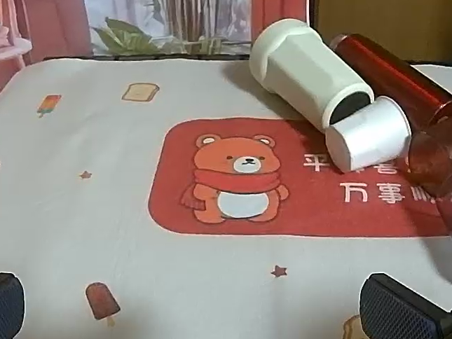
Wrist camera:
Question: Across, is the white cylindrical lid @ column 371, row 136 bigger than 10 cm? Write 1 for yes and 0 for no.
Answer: 0

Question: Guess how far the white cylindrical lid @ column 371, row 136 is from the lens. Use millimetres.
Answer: 471

